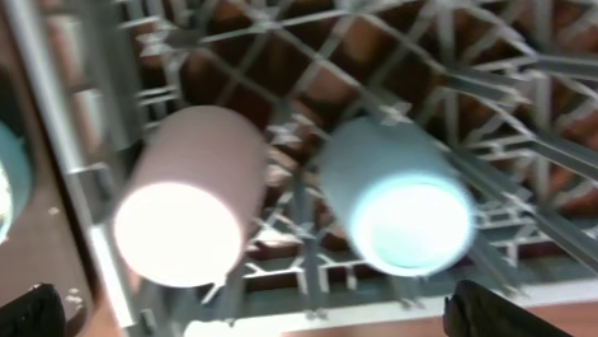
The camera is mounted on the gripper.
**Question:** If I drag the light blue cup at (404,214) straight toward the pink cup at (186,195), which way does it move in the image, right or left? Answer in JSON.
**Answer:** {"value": "left"}

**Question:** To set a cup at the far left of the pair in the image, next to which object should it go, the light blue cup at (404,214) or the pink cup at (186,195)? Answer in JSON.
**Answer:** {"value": "the pink cup"}

